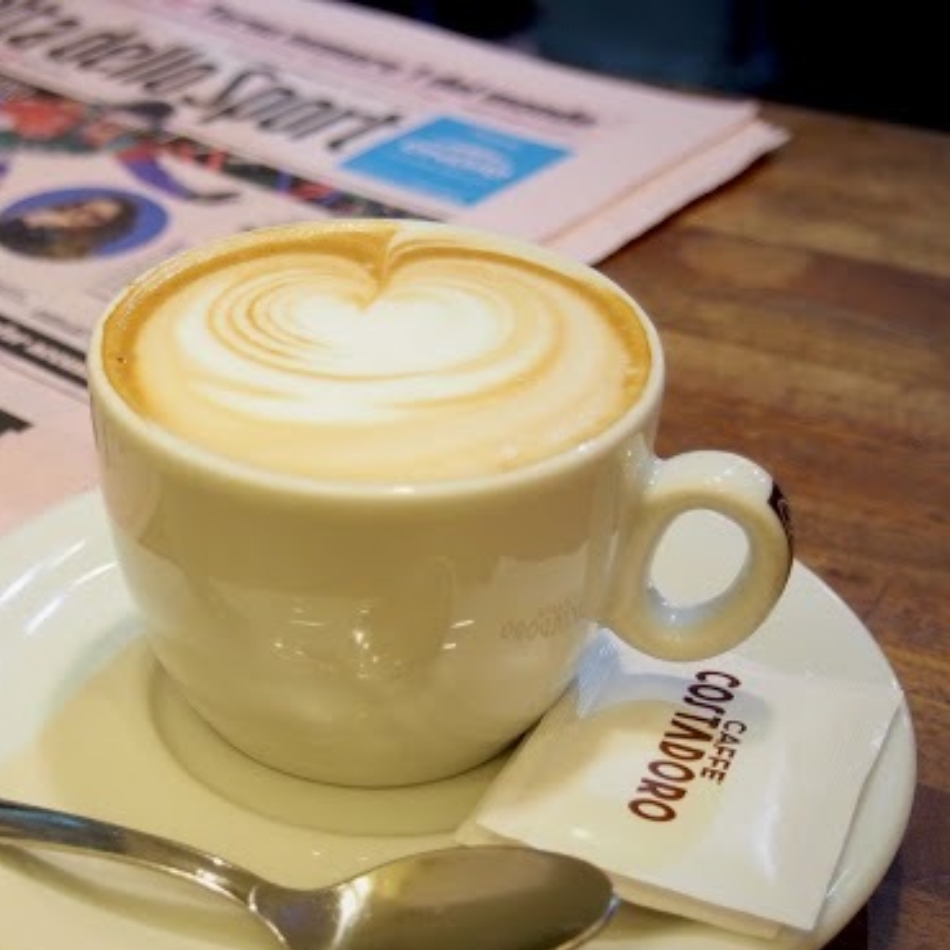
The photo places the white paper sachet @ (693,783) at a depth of 37.8 centimeters.
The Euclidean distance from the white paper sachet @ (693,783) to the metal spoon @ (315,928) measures 6.4 centimeters.
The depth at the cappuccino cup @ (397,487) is 35.6 centimeters.
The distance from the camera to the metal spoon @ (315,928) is 35.8 centimeters.
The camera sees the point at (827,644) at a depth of 41.0 centimeters.
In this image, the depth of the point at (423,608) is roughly 36.7 centimeters.
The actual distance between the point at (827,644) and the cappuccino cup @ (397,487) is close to 9.6 centimeters.
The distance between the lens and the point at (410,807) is 39.5 centimeters.
